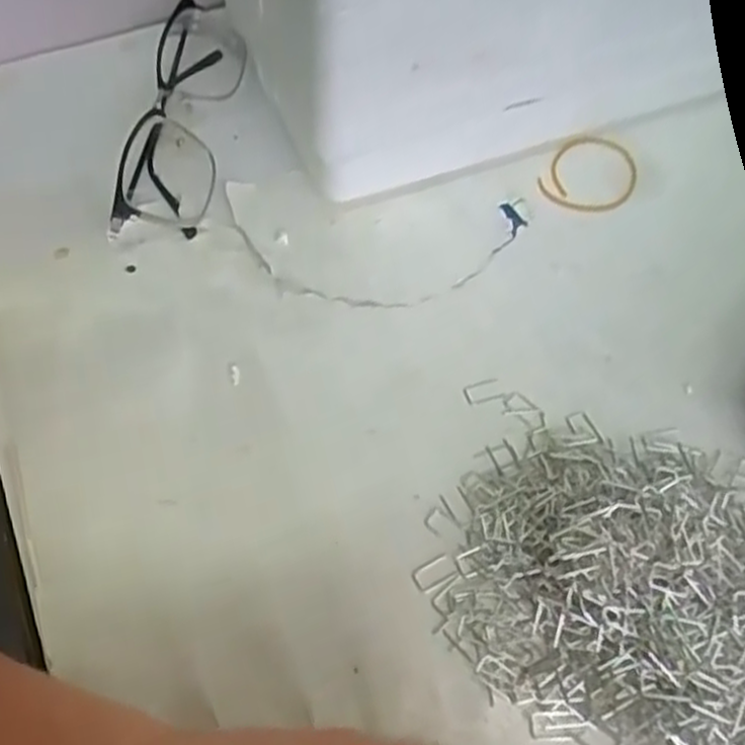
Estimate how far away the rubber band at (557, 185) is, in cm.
38.5
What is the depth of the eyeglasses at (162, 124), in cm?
39.0
